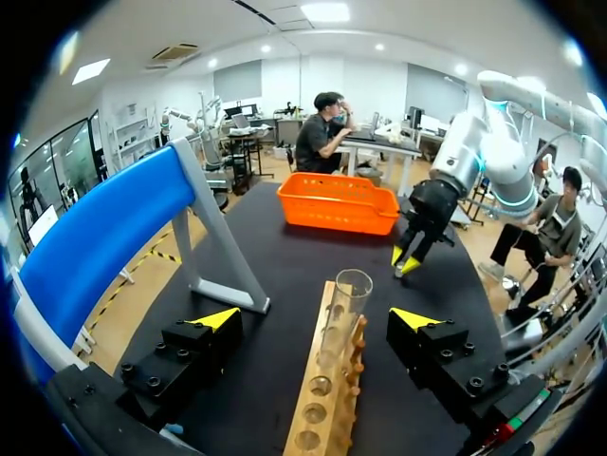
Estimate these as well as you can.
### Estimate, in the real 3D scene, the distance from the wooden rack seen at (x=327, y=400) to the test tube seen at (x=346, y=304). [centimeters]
11.7

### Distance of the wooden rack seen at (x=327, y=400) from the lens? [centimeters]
14.1

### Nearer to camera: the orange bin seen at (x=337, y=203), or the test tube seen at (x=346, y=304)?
test tube

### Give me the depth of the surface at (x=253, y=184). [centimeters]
259.7

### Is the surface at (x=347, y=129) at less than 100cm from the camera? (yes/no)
No

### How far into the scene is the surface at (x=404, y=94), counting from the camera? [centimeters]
369.5

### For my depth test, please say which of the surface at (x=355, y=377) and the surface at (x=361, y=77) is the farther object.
surface at (x=361, y=77)

